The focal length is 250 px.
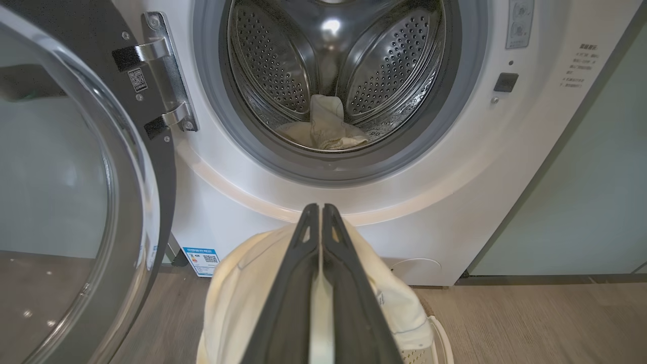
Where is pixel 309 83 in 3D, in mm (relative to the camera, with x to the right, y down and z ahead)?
(-31, -244, 643)

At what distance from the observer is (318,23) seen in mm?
555

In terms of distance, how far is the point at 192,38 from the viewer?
26.6cm

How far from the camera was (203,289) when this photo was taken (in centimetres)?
59.3

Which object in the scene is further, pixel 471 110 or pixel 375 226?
pixel 375 226

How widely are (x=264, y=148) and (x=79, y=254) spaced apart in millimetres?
234

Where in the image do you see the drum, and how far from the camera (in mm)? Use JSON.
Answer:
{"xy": [328, 60], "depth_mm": 604}

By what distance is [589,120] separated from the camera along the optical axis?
0.951ft

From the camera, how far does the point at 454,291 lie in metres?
0.581

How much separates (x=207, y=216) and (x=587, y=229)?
0.684 m

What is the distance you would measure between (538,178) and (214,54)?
0.467 m

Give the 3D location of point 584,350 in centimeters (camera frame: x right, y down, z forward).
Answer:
(55.9, 36.7, 48.5)

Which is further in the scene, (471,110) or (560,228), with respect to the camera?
(560,228)

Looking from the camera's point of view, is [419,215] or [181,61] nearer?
[181,61]

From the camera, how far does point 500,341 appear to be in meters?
0.501

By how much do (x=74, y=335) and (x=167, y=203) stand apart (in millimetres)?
152

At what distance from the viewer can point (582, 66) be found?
249 millimetres

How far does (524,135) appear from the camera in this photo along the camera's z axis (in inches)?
12.06
